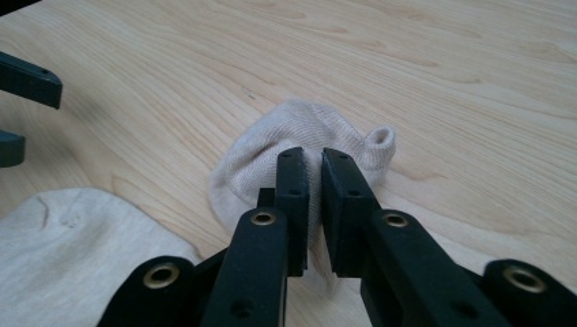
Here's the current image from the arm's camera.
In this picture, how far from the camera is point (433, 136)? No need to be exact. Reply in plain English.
About 19 cm from the camera.
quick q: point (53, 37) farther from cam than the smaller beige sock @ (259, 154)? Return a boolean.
True
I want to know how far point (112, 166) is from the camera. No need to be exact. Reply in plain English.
Estimated at 19 cm.
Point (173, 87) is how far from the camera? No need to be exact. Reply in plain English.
Estimated at 24 cm.
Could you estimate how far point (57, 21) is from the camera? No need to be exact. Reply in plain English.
32 cm from the camera.
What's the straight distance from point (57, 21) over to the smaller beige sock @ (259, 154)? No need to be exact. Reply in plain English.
Best guess: 35 cm.
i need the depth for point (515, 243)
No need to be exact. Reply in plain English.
Around 14 cm.
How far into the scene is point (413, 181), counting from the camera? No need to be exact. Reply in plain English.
I'd estimate 17 cm.
